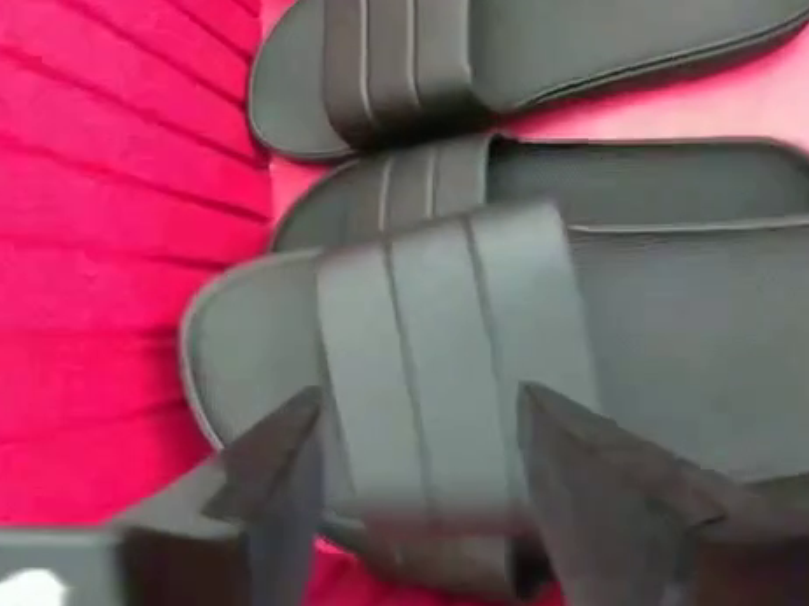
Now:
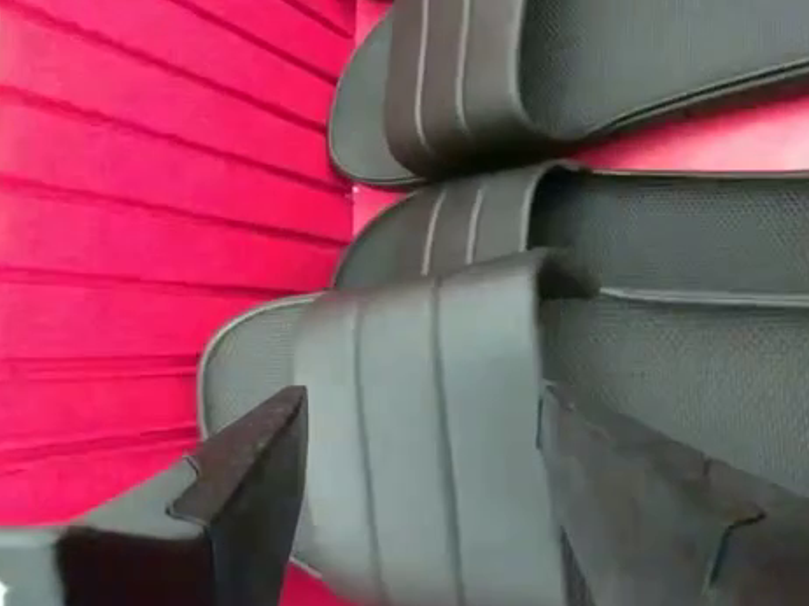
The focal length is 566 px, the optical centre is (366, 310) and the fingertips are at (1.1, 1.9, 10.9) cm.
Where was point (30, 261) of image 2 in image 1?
out of view
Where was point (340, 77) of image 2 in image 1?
[256, 56]
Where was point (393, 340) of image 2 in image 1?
[431, 279]
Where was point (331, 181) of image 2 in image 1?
[254, 156]
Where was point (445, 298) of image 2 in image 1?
[479, 232]
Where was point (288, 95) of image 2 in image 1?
[211, 67]
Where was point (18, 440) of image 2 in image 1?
out of view
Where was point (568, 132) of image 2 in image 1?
[502, 105]
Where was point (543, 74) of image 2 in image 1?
[482, 53]
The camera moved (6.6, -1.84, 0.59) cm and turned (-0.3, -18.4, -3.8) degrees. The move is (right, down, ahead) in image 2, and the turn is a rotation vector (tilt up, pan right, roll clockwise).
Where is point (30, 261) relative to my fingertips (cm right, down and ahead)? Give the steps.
Same point in image 1: out of view, so can't triangulate
Depth: about 21.1 cm
Right of the camera: about -12.7 cm
Down from the camera: about -1.8 cm
Offset = (right, down, depth) - fingertips = (-12.7, -1.8, 21.1) - (1.1, 1.9, 10.9) = (-13.8, -3.7, 10.2) cm
Is that point where the fingertips would close? no
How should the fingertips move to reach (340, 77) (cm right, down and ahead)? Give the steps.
Same point in image 1: (256, 56)
Lens distortion: small
Without the rotation = (256, 56) rotated by (0.3, 18.4, 3.8) degrees = (457, 53)
Shift in x = 457 - 340 = 117 px
Pixels from centre = 457 - 366 = 91 px
Depth = (focal length * move right - pixels from centre * move ahead) / shift = (566 * 6.6 - 91 * 0.59) / 117 = (3735.6 - 53.69) / 117 = 3681.91 / 117 = 31.5 cm
Right of the camera = (x - centre x) * depth / focal length = (340 - 366) * 31.5 / 566 = -1.4 cm
Down from the camera = (y - centre y) * depth / focal length = (77 - 310) * 31.5 / 566 = -13.0 cm
Offset = (right, down, depth) - fingertips = (-1.4, -13.0, 31.5) - (1.1, 1.9, 10.9) = (-2.5, -14.9, 20.6) cm
Is that point where the fingertips would close? no
